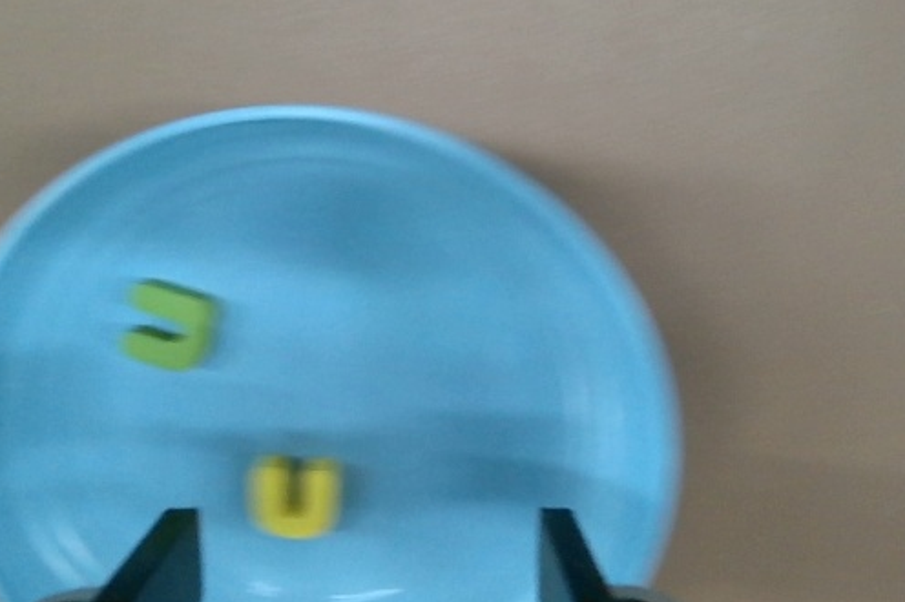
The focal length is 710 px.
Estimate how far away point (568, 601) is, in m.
0.124
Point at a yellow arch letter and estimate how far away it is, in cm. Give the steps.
Location: (298, 498)
Opposite edges: (250, 498), (342, 498)
Apparent span = 342 - 250 = 92 px
Physical span: about 2.7 cm
Distance from the camera = focal length * physical span / apparent span = 710 * 2.7 / 92 = 20.8 cm
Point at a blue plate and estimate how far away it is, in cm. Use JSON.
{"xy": [427, 296], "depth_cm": 20.1}
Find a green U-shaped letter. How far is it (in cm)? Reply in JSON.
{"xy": [201, 327], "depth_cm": 20.1}
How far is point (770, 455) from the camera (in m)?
0.216
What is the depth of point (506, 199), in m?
0.181
